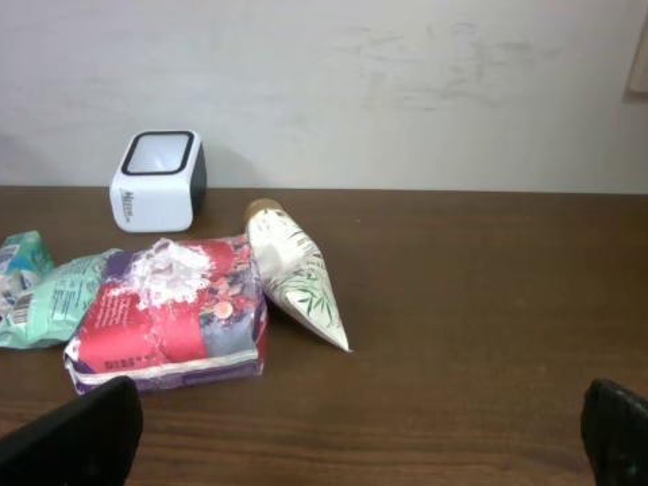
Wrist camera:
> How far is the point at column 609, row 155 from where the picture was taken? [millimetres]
The estimated depth of the point at column 609, row 155 from the camera is 574 mm.
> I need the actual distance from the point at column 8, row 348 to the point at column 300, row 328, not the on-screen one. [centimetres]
Measured in 3D, the distance from the point at column 8, row 348 to the point at column 300, row 328 is 23.2 cm.
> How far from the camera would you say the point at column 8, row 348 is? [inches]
In camera coordinates, the point at column 8, row 348 has a depth of 14.4 in.
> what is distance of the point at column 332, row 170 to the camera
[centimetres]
Looking through the camera, the point at column 332, row 170 is about 62.3 cm away.
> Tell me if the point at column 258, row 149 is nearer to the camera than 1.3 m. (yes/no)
yes
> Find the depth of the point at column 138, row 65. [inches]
Along the camera's viewing axis, the point at column 138, row 65 is 22.7 in out.
